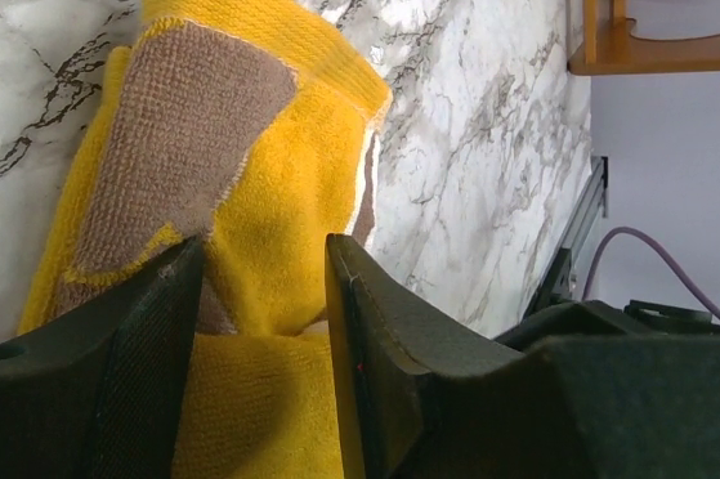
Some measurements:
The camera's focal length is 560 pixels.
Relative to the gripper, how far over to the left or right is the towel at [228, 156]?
Around 0.3 in left.
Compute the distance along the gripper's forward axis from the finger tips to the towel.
0.4 in ahead.
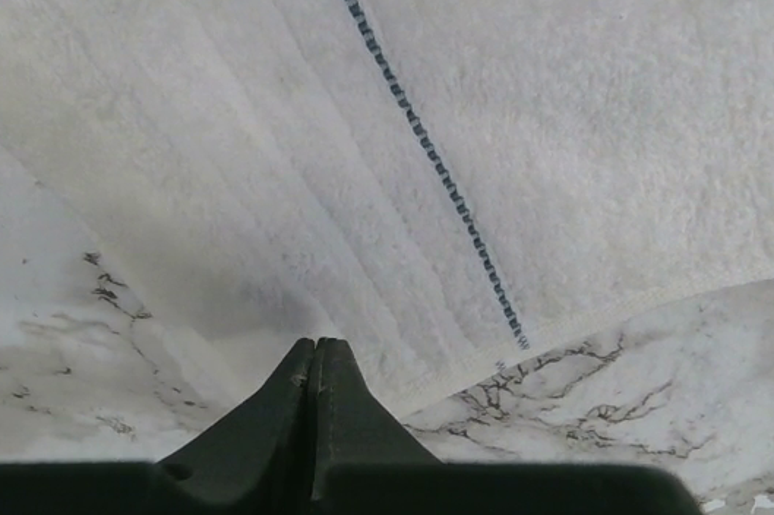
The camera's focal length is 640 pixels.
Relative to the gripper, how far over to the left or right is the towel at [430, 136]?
Around 1.0 in right.
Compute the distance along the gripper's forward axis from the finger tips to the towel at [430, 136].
1.3 in ahead.
